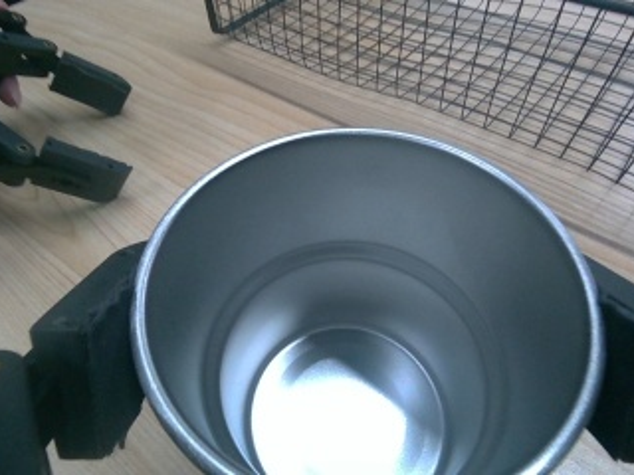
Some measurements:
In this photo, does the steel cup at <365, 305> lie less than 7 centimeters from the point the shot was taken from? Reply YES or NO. NO
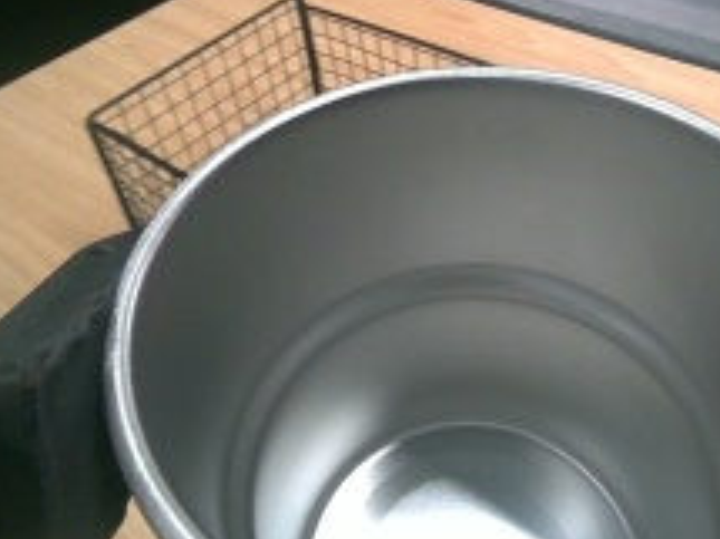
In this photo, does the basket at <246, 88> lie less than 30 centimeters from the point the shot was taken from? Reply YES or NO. NO
